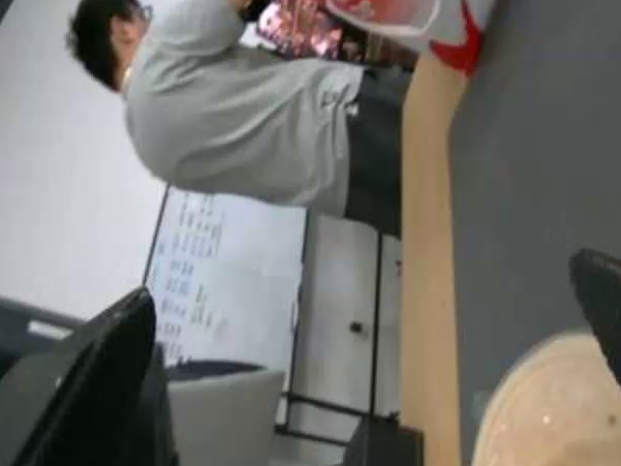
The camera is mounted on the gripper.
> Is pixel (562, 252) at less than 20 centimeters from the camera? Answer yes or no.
No.
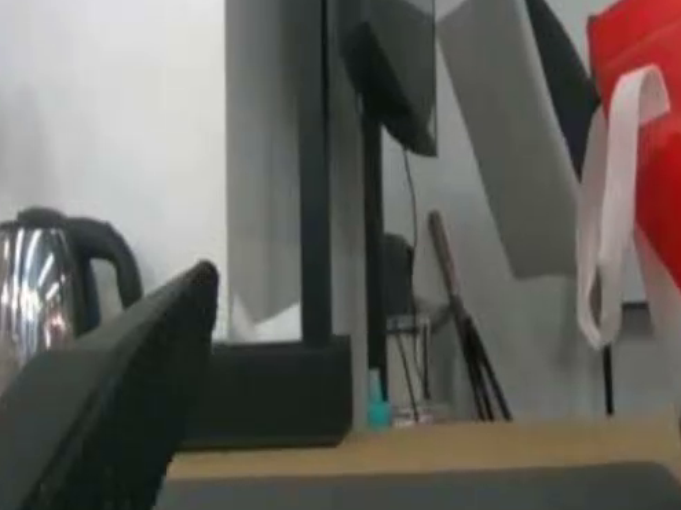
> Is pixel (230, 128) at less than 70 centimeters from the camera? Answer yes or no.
No.
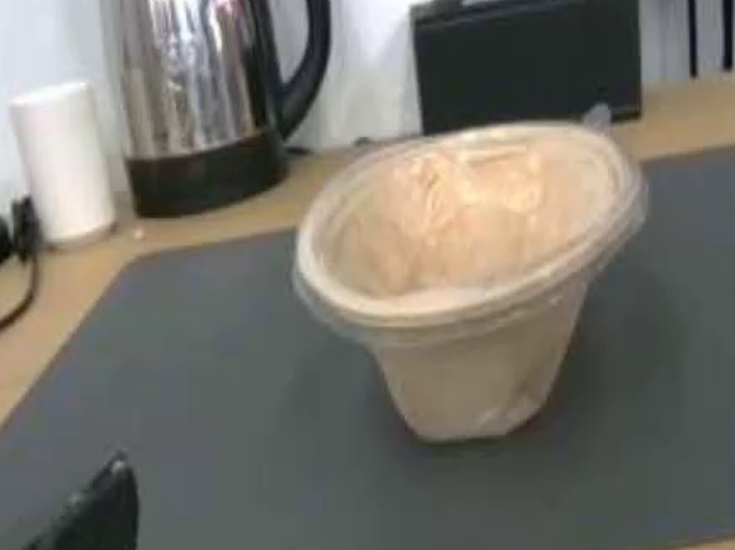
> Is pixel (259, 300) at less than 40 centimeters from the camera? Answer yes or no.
No.
